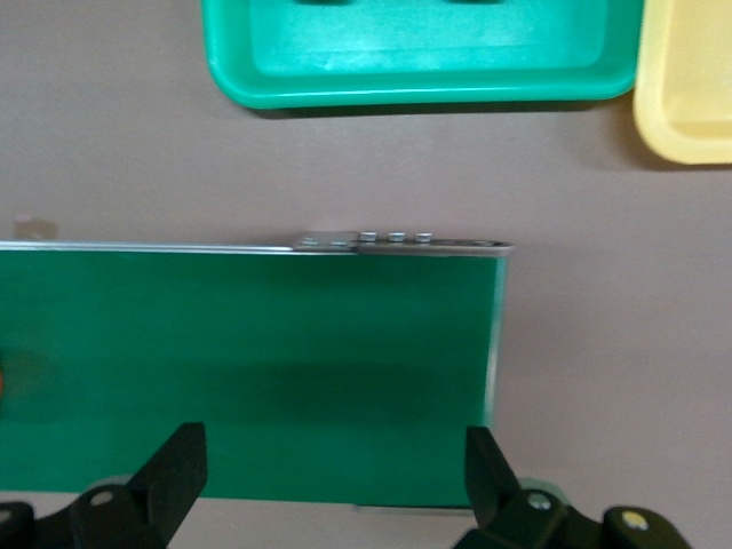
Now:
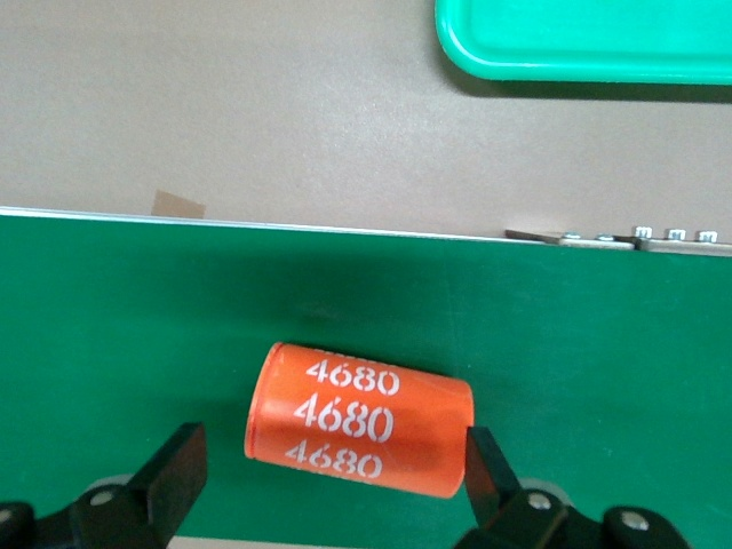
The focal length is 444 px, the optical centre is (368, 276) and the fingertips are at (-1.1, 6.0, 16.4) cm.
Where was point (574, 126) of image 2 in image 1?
[354, 139]
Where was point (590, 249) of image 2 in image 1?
[315, 254]
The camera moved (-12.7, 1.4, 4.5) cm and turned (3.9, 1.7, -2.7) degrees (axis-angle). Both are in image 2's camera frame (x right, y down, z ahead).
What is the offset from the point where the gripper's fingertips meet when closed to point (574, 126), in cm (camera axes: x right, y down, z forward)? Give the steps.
Same point in image 1: (354, 139)
Lens distortion: small
With the camera's turn undone = (354, 139) rotated by (-3.9, -1.7, 2.7) degrees = (347, 171)
Parallax in x = 347 - 574 = -227 px
Pixels from centre = 347 - 368 = -21 px
Depth = (focal length * move right - pixels from centre * move ahead) / parallax = (444 * (-12.7) - (-21) * 4.5) / (-227) = (-5638.8 - (-94.5)) / (-227) = -5544.3 / (-227) = 24.4 cm
Right of the camera = (x - centre x) * depth / focal length = (574 - 368) * 24.4 / 444 = 11.3 cm
Down from the camera = (y - centre y) * depth / focal length = (126 - 276) * 24.4 / 444 = -8.2 cm
Offset = (right, down, depth) - fingertips = (11.3, -8.2, 24.4) - (-1.1, 6.0, 16.4) = (12.4, -14.2, 8.0) cm
Between the fingers? no
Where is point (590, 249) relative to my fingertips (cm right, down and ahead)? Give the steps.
Same point in image 1: (315, 254)
Lens distortion: small
With the camera's turn undone = (315, 254) rotated by (-3.9, -1.7, 2.7) degrees = (302, 281)
Parallax in x = 302 - 590 = -288 px
Pixels from centre = 302 - 368 = -66 px
Depth = (focal length * move right - pixels from centre * move ahead) / parallax = (444 * (-12.7) - (-66) * 4.5) / (-288) = (-5638.8 - (-297)) / (-288) = -5341.8 / (-288) = 18.5 cm
Right of the camera = (x - centre x) * depth / focal length = (590 - 368) * 18.5 / 444 = 9.2 cm
Down from the camera = (y - centre y) * depth / focal length = (249 - 276) * 18.5 / 444 = -1.1 cm
Offset = (right, down, depth) - fingertips = (9.2, -1.1, 18.5) - (-1.1, 6.0, 16.4) = (10.3, -7.1, 2.1) cm
Between the fingers? no
